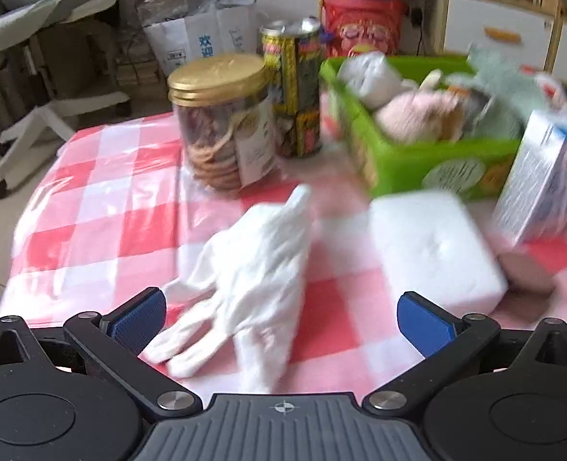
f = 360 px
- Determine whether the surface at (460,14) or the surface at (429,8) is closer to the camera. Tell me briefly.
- The surface at (460,14) is closest.
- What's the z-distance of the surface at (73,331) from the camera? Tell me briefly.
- Maybe 8.6 cm.
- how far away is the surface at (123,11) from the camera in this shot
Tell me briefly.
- Its depth is about 95.6 cm.
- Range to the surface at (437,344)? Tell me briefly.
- About 10.5 cm from the camera.
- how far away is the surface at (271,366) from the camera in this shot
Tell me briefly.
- Close to 20.1 cm.
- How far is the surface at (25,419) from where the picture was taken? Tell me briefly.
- Estimated at 4.8 cm.
